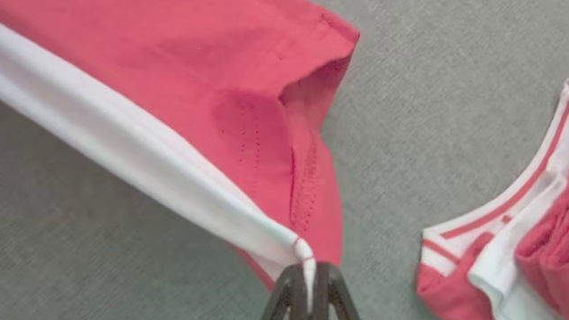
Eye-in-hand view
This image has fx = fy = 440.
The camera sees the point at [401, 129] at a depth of 21 centimeters.
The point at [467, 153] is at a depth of 21 centimeters.
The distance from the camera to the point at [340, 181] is 19 centimeters.
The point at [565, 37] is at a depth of 28 centimeters.
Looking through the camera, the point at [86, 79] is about 13 centimeters away.
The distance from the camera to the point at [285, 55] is 17 centimeters.
